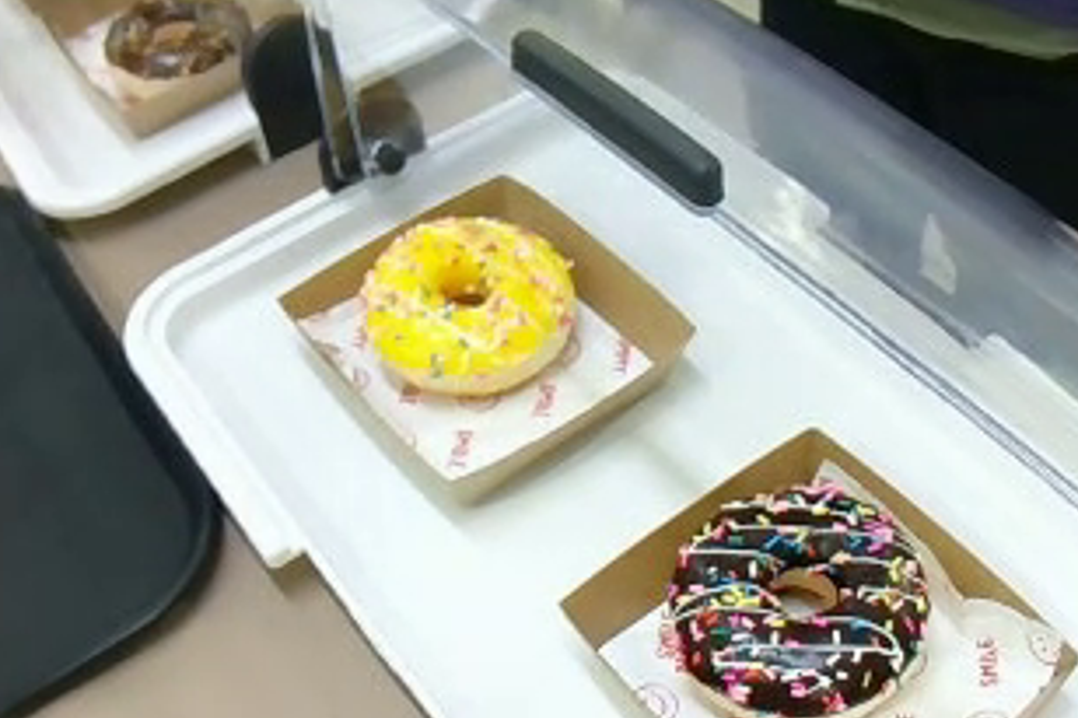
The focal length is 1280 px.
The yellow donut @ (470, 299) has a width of 92 mm.
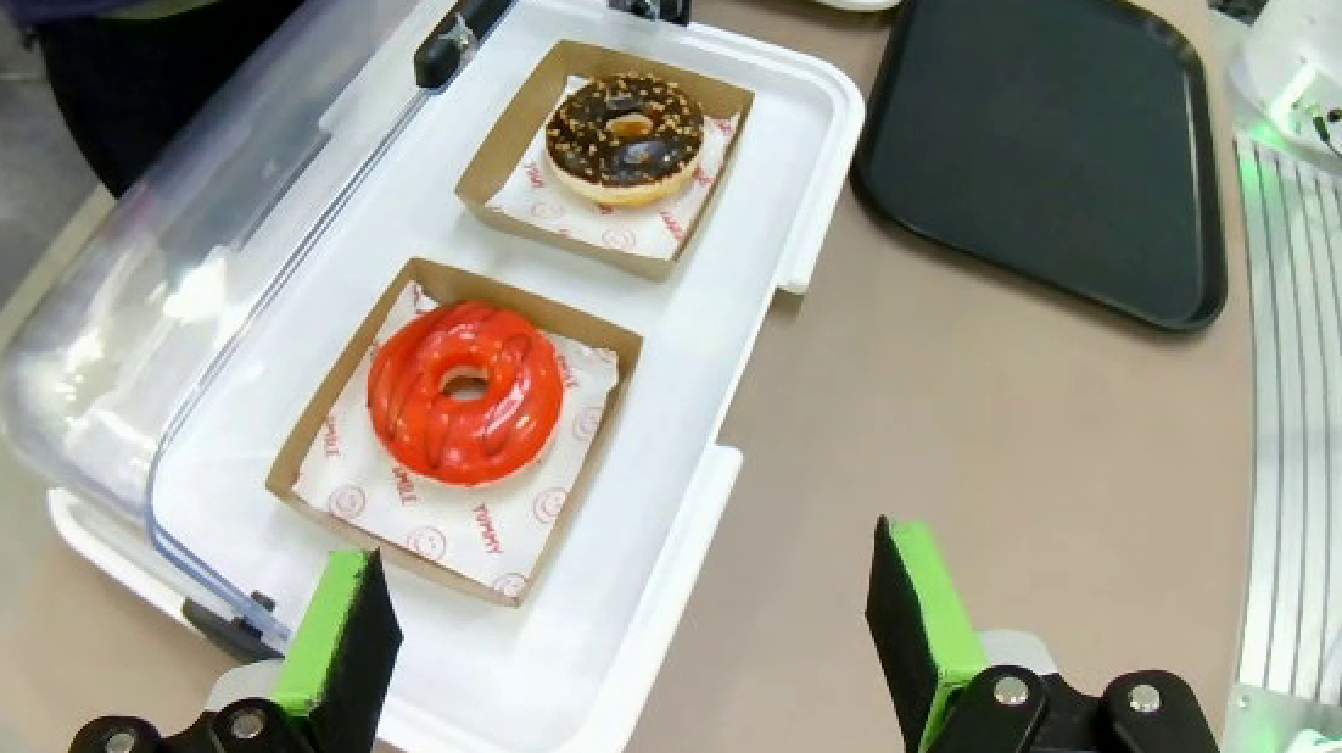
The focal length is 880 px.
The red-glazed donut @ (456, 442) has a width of 91 mm.
